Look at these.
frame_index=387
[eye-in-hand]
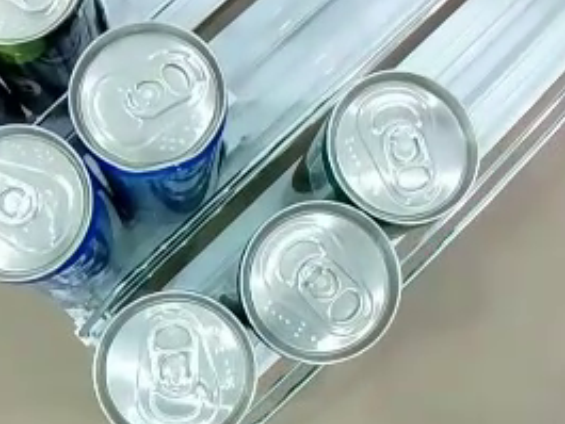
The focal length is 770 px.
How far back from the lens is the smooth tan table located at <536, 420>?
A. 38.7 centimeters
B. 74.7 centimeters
A

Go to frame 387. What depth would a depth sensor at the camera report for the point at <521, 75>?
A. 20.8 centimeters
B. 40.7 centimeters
B

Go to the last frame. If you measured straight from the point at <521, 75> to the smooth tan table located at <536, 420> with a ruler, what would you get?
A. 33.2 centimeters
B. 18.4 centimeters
B

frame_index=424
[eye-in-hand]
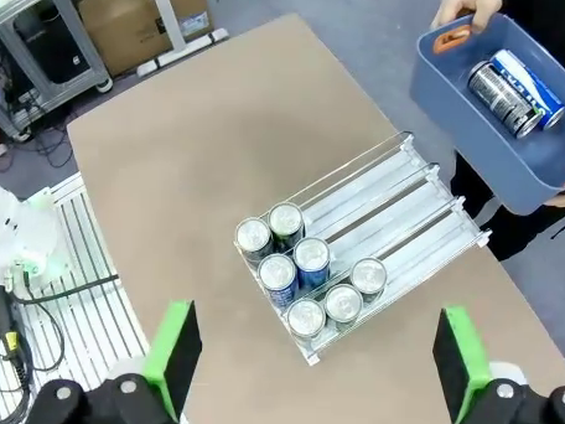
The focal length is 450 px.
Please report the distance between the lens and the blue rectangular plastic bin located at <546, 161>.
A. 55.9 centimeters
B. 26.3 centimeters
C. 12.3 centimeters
A

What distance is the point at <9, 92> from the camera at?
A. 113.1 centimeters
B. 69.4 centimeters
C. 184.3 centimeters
C

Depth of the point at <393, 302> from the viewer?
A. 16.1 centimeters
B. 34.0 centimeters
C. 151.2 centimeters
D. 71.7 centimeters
D

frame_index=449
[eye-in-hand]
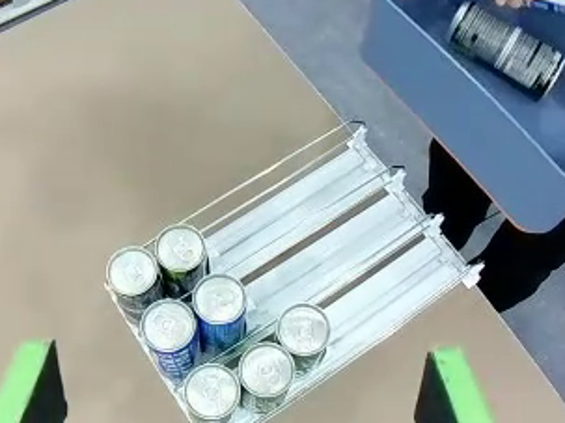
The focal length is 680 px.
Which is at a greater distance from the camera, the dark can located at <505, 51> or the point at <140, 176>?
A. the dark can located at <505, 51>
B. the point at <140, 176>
B

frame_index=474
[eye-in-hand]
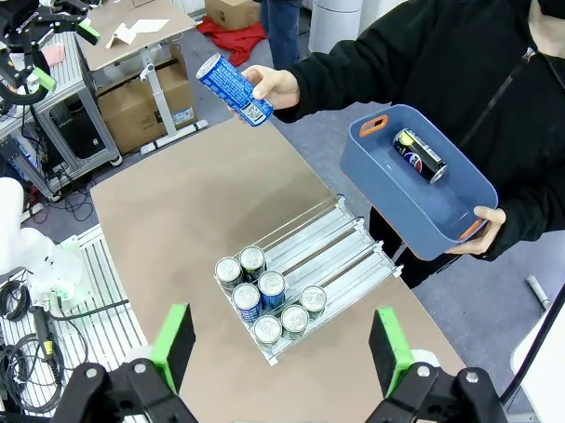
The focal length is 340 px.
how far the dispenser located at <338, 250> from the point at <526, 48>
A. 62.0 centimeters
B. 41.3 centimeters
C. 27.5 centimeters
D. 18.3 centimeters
A

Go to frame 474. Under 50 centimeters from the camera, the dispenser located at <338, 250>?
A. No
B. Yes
A

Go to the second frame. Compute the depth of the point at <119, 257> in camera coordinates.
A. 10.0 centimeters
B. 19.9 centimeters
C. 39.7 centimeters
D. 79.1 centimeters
D

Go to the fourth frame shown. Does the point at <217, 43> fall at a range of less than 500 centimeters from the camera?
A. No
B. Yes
B

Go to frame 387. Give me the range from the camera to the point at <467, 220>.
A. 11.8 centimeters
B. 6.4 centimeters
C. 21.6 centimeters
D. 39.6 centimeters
D

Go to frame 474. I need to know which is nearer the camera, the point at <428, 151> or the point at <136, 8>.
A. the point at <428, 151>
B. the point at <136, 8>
A

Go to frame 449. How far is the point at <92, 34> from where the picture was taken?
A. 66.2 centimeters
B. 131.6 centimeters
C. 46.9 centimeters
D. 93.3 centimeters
D

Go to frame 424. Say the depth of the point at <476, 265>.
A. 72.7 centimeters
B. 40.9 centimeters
A

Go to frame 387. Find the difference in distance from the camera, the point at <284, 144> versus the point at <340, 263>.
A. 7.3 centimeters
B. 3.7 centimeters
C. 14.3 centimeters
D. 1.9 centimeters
C

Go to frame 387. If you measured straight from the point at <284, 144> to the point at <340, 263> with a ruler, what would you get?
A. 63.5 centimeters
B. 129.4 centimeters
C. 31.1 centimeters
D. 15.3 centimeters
D

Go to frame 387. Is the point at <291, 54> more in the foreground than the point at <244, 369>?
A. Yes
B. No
B

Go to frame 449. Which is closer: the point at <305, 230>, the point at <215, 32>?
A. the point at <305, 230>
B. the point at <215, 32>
A

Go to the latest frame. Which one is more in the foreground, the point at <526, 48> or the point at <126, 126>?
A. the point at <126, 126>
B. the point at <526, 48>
B

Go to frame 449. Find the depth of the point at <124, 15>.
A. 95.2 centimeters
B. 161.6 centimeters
A

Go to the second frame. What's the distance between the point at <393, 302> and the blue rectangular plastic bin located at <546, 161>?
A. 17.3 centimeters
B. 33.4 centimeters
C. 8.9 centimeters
B

